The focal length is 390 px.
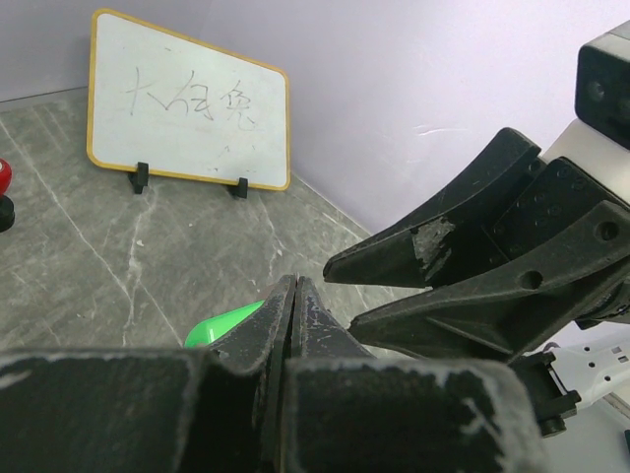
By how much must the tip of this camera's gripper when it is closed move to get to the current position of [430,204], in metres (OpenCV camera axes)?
(0.059, -0.037, 0.050)

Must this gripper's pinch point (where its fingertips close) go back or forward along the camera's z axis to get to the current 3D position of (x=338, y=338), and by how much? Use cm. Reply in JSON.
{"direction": "back", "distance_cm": 6.3}

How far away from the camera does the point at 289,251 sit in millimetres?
587

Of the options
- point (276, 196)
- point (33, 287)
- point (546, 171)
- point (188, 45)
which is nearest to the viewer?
point (546, 171)

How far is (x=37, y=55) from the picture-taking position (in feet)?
1.697

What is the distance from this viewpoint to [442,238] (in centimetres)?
20.4

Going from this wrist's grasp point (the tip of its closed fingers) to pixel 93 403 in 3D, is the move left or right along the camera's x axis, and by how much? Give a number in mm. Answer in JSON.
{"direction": "left", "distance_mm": 20}

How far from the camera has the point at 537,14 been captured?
1.750 ft

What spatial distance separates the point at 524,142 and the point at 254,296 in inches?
14.99

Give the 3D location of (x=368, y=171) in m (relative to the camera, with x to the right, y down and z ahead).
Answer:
(0.104, -0.128, 0.737)

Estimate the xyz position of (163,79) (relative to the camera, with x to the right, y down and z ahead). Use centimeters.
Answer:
(-21.0, -22.3, 53.5)

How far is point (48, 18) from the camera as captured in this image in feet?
1.625

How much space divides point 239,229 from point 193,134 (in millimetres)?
151

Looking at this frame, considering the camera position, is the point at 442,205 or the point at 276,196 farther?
the point at 276,196

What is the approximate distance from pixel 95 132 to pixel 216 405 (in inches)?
20.85

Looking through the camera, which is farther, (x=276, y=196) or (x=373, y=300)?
(x=276, y=196)

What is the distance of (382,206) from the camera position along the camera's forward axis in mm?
759

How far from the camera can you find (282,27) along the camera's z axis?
26.59 inches

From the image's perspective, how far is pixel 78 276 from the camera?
1.312ft

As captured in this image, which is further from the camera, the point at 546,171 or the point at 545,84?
the point at 545,84

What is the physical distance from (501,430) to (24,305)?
0.435m

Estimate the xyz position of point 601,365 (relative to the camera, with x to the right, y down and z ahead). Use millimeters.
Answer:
(316, 138, 419)

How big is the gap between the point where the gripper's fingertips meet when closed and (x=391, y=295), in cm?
51.4

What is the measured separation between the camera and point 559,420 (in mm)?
428

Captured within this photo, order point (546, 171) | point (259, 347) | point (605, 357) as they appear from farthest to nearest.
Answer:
point (605, 357) > point (546, 171) > point (259, 347)

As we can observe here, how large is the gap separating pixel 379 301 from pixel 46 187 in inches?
18.85

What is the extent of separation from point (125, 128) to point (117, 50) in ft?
0.342
